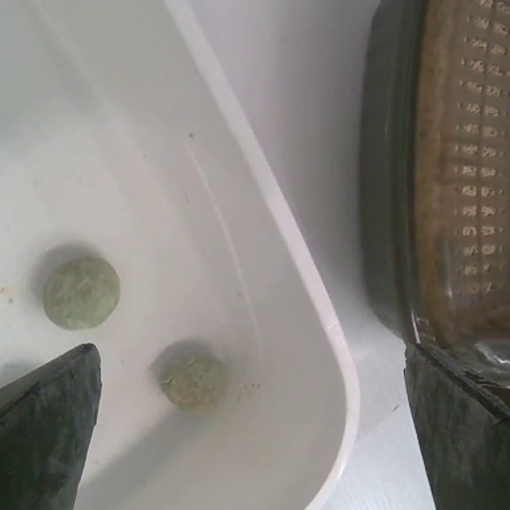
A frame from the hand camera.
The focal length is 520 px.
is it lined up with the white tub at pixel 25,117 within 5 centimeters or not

No.

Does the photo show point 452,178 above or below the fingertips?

Above.

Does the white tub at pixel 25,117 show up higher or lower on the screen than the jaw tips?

Higher.

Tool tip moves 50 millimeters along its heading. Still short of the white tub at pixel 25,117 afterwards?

Yes.

